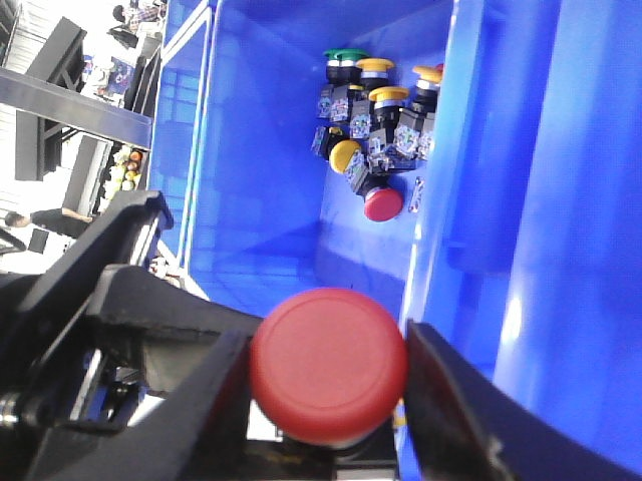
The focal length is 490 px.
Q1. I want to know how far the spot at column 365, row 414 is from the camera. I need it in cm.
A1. It's roughly 10.1 cm from the lens.

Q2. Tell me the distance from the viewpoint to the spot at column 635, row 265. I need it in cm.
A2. It's roughly 14.7 cm from the lens.

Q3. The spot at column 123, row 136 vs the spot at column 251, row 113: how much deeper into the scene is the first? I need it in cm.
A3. 40.2 cm more distance.

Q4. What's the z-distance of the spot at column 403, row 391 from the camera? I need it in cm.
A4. The depth is 10.8 cm.

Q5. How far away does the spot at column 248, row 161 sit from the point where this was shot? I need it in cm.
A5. Roughly 58.0 cm from the viewpoint.

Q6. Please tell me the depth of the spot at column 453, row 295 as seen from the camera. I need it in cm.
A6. Roughly 19.3 cm.

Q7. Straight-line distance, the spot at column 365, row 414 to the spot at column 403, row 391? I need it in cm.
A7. It's about 1.2 cm.

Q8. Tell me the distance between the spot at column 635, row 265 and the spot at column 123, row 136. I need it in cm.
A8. About 97.3 cm apart.

